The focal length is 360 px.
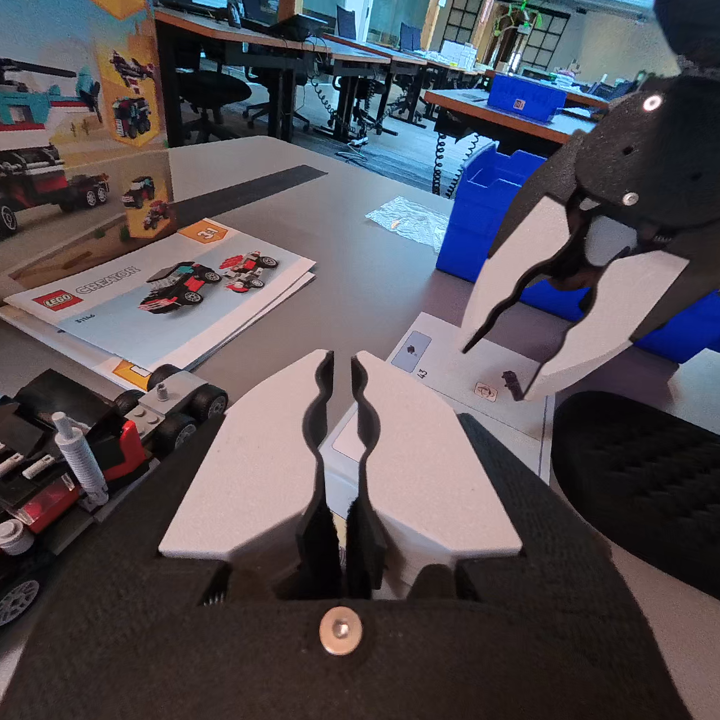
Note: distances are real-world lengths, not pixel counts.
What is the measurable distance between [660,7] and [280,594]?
0.234 metres

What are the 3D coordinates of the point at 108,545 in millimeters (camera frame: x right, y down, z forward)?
(-45, 33, 60)

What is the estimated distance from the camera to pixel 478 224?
0.370 metres

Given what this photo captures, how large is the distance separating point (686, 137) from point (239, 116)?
4.341 metres

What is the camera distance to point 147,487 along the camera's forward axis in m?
0.071

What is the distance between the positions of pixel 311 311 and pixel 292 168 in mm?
392

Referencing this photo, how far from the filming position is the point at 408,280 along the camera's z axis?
0.382 metres

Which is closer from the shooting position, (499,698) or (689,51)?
(499,698)

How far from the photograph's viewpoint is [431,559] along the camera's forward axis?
0.063 metres

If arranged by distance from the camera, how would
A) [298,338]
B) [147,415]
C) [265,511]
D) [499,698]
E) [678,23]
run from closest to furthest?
1. [499,698]
2. [265,511]
3. [678,23]
4. [147,415]
5. [298,338]

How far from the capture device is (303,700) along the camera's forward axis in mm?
40

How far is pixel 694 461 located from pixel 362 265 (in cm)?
30.5

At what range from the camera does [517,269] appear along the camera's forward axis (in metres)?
0.208

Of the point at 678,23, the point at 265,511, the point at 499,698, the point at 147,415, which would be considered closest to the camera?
the point at 499,698

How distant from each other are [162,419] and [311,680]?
6.16 inches

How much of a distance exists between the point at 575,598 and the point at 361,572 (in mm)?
118

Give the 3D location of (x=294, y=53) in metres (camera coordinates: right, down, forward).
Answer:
(-0.418, -1.889, 2.352)

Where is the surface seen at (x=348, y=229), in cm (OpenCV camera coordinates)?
(-1.6, -15.8, 45.2)

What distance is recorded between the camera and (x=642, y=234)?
0.592 feet

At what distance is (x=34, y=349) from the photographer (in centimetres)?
20.6

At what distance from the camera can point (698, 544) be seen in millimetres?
188

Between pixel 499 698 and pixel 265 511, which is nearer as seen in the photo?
pixel 499 698

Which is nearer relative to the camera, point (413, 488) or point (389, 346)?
point (413, 488)
